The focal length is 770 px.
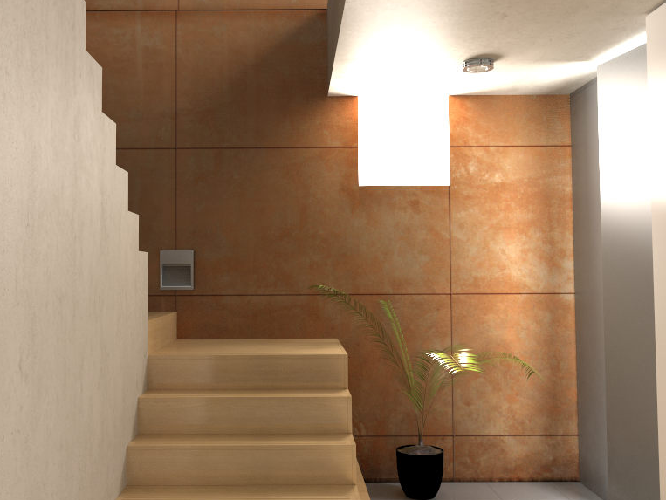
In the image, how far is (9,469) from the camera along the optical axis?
206cm

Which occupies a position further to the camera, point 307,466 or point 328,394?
point 328,394

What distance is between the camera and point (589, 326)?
491 cm

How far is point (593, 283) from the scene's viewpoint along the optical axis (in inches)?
191

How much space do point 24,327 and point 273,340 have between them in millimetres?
2797

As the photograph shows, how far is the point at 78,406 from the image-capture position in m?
2.72

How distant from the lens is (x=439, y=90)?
502 cm

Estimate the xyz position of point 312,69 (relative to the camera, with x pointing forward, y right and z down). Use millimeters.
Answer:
(5125, -140, -1202)

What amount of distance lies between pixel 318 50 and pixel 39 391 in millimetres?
3419

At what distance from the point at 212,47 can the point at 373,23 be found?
177 centimetres

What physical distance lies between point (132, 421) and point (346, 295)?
1539mm

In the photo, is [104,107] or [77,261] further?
[104,107]

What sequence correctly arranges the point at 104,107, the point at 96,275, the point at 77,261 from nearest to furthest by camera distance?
the point at 77,261
the point at 96,275
the point at 104,107

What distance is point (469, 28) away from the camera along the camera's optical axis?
375 centimetres

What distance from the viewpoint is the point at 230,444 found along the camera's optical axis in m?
3.56

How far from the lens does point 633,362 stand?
408 centimetres

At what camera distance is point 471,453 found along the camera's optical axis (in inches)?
201

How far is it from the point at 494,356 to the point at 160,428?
2.34m

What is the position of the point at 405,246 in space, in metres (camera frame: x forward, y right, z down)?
(5.12, 0.47, -0.02)

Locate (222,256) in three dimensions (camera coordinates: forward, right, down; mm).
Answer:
(5057, -729, 40)

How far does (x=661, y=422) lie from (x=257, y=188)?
9.05 ft

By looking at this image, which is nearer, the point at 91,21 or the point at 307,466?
the point at 307,466

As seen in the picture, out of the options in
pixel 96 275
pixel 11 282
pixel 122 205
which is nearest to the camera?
pixel 11 282
